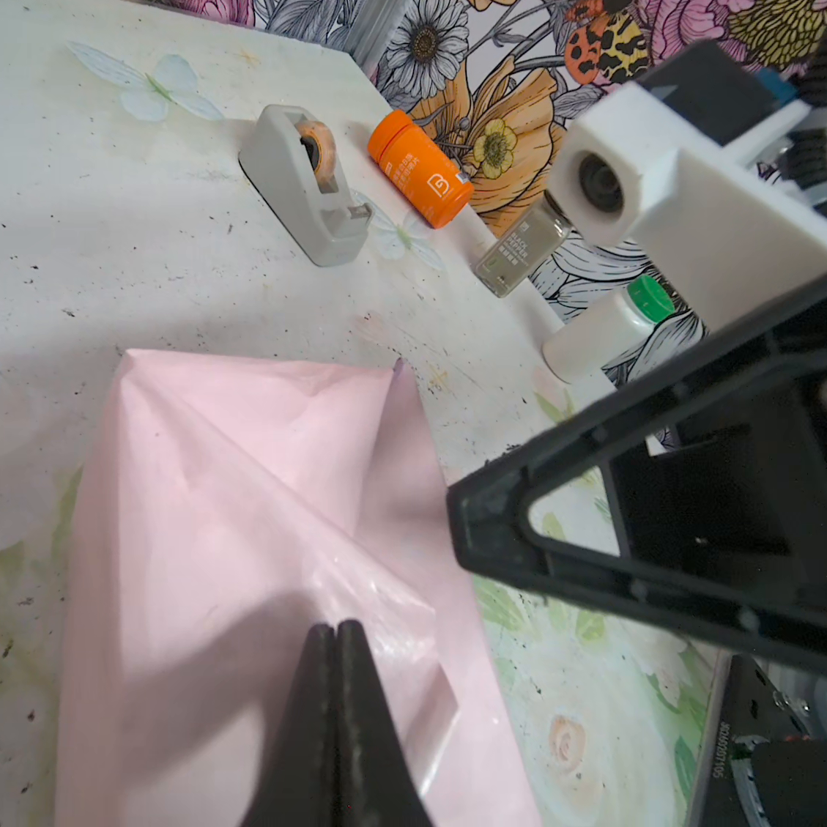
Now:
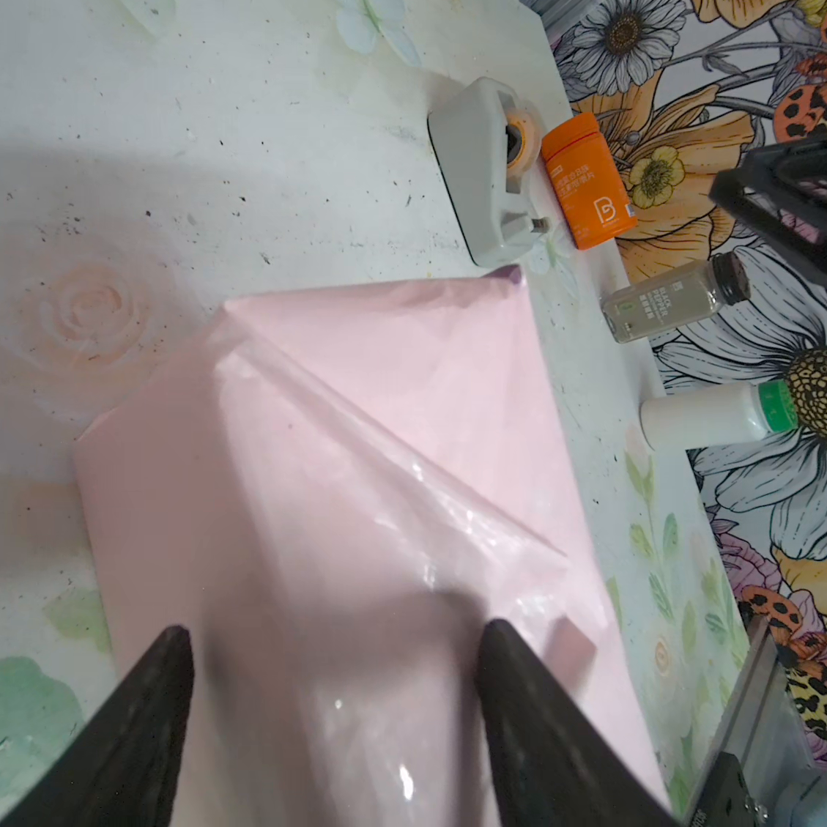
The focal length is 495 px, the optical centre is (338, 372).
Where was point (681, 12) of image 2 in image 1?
[461, 9]
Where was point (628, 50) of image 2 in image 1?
[433, 54]
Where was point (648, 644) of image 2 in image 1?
hidden
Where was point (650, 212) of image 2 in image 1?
[502, 180]
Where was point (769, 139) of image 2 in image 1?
[569, 82]
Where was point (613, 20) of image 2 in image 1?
[413, 36]
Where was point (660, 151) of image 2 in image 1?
[489, 125]
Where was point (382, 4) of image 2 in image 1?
[171, 78]
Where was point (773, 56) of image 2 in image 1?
[544, 15]
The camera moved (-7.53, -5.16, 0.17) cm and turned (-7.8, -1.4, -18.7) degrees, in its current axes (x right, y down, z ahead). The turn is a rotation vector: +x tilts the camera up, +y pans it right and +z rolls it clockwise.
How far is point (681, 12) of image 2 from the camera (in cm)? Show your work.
In image 1: (461, 9)
Lens distortion: small, but non-square pixels can throw off triangulation
Depth ≈ 55.3 cm
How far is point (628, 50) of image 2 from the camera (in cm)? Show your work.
In image 1: (433, 54)
Lens distortion: small, but non-square pixels can throw off triangulation
Depth ≈ 59.6 cm
